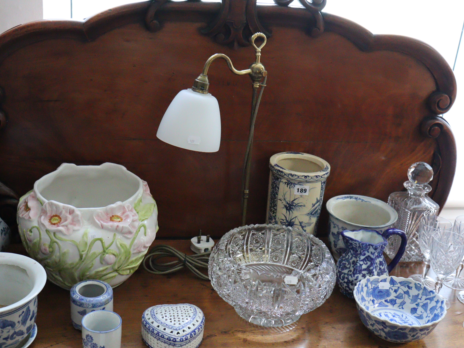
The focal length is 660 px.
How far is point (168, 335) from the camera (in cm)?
126.1
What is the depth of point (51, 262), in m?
1.35
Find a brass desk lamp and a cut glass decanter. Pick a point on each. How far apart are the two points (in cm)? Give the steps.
Brass desk lamp: at (209, 115), depth ~ 130.9 cm
Cut glass decanter: at (412, 210), depth ~ 164.8 cm
Offset in the image plane ~ 53.6 cm
Depth offset = 164.8 - 130.9 = 33.9 cm
Total distance = sqrt(offset in the image plane**2 + depth offset**2) = sqrt(53.6**2 + 33.9**2) = 63.4 cm
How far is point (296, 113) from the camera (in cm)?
160.1
